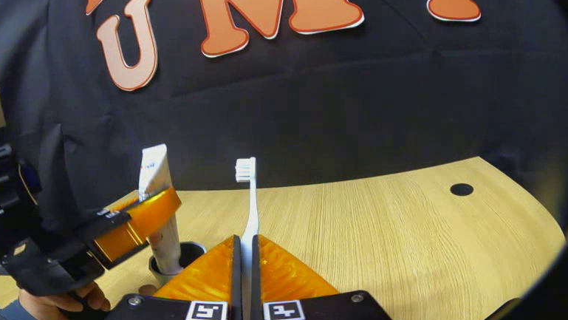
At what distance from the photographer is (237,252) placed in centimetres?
12.7

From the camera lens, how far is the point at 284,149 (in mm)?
546

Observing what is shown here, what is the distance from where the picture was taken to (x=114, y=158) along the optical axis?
666mm

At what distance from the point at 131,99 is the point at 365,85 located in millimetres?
626

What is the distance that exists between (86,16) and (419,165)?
1137 millimetres

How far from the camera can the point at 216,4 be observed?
0.389 metres

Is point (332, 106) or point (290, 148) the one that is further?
point (290, 148)

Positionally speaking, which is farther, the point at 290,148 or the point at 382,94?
the point at 290,148

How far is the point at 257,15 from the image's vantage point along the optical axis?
39.2 cm

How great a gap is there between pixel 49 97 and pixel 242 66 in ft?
2.697

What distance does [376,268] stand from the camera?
277mm

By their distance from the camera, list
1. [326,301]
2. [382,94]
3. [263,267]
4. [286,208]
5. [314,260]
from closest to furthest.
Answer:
[326,301], [263,267], [314,260], [382,94], [286,208]

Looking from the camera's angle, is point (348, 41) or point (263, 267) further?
point (348, 41)

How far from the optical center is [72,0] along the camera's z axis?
1.336 feet

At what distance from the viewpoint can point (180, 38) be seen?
451mm

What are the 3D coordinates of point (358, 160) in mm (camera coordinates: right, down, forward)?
(171, 5, 523)

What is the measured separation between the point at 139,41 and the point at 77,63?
0.334 m

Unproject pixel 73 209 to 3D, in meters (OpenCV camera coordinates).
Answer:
(-0.839, 0.271, 0.667)

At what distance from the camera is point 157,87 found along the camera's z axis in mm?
530

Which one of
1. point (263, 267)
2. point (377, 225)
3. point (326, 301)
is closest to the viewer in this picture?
point (326, 301)

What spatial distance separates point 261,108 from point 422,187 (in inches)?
15.76

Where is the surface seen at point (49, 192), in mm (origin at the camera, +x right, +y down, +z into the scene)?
(-891, 188, 570)

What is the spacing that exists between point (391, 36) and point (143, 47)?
1.970 ft
